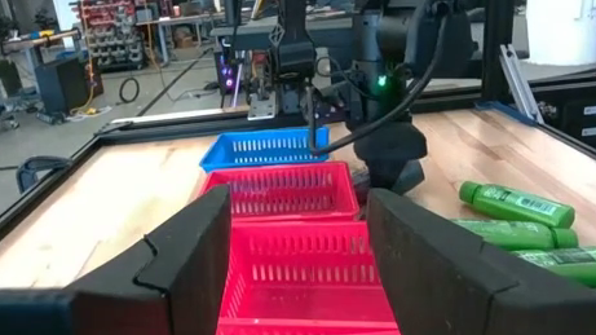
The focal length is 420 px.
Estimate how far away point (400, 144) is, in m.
0.422
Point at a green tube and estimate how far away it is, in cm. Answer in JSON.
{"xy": [512, 236], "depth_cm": 39.0}
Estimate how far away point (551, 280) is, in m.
0.061
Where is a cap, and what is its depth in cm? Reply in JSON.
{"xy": [564, 234], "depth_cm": 37.8}
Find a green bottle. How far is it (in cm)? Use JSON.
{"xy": [504, 203], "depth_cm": 44.1}
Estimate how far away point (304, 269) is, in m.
0.395
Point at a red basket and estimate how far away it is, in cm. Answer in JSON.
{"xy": [303, 192], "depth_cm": 50.2}
